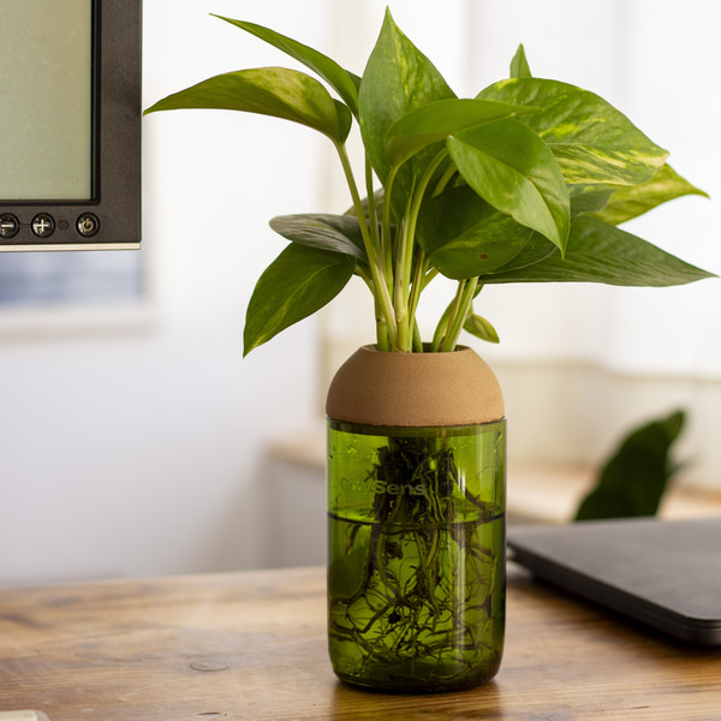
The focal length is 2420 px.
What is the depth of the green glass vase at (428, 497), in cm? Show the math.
Endpoints: (426, 343), (424, 691)
Actual size ≈ 14.2 cm
Size in pixels = √((426 − 424)² + (691 − 343)²) = 348 px
Depth = focal length × actual size ÷ size in pixels = 2420 × 14.2 ÷ 348 = 98.7 cm
